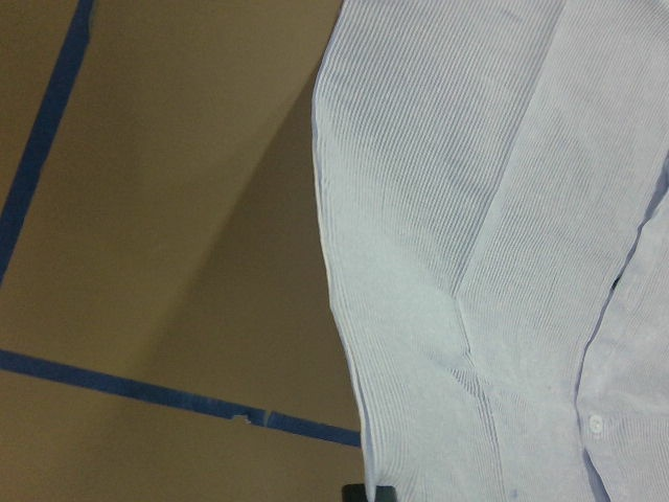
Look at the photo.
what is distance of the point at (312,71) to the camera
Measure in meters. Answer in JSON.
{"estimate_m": 0.258}
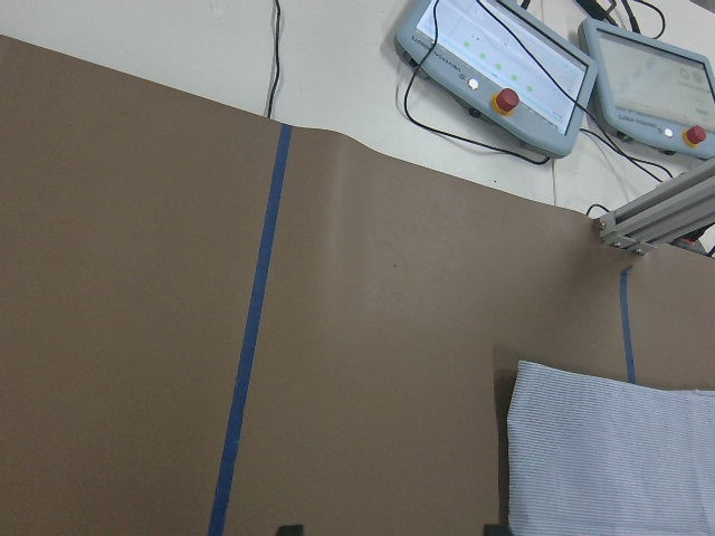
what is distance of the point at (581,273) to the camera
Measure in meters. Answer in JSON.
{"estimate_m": 0.563}
